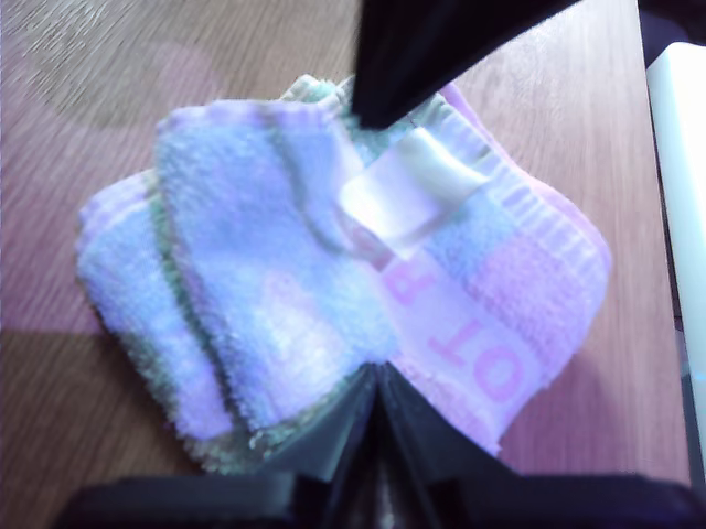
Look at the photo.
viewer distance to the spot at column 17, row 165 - 0.140m
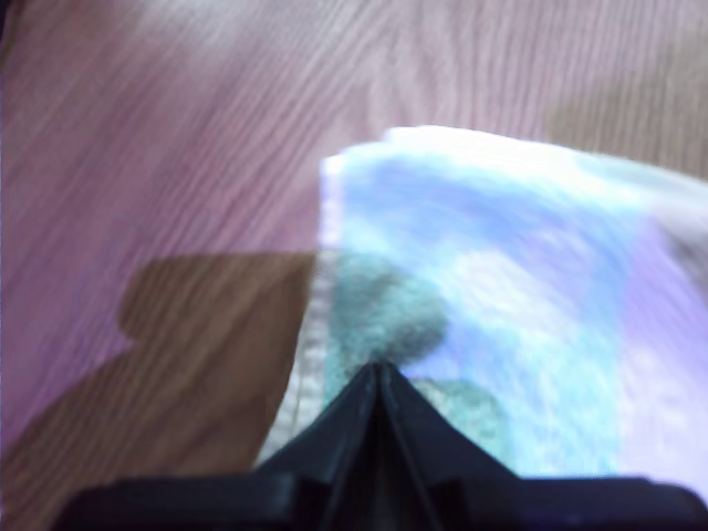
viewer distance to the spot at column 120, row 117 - 0.179m
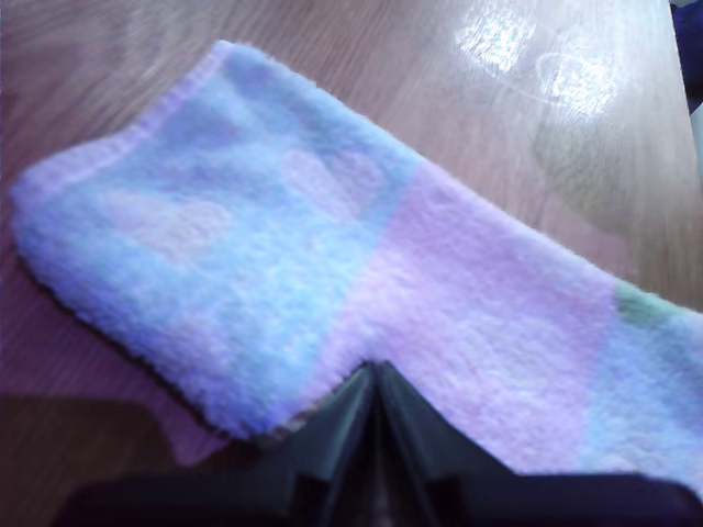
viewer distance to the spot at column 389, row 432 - 0.107m
